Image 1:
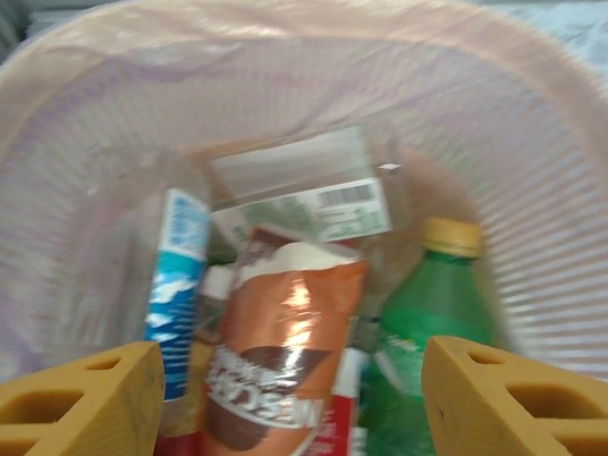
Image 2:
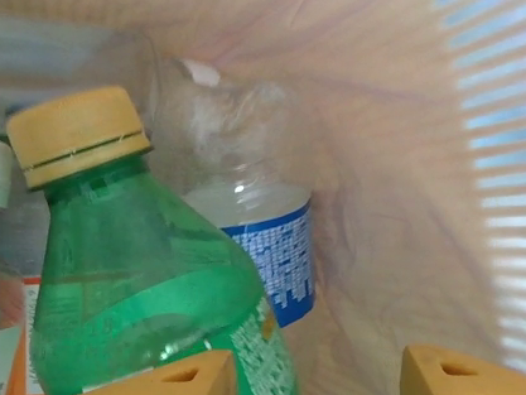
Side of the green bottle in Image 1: right.
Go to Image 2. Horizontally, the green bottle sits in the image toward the left.
